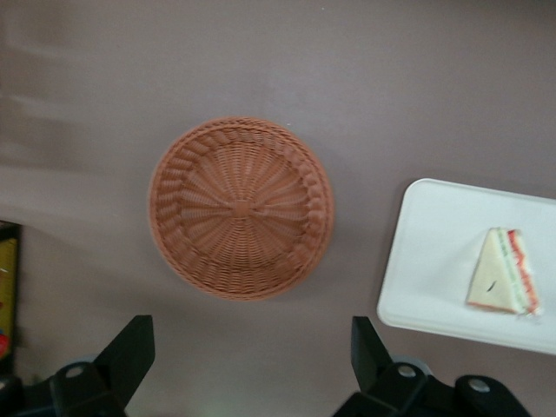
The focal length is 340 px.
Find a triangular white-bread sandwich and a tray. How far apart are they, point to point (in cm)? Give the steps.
Triangular white-bread sandwich: at (502, 286), depth ≈ 51.9 cm
Tray: at (446, 217), depth ≈ 56.6 cm
Gap across the image ≈ 12.3 cm
Depth gap = 56.6 - 51.9 = 4.7 cm
Straight-line distance = √(gap across the image² + depth gap²) = √(12.3² + 4.7²) = 13.2 cm
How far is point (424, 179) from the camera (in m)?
0.553
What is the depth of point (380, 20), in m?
0.519
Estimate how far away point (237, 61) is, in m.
0.540
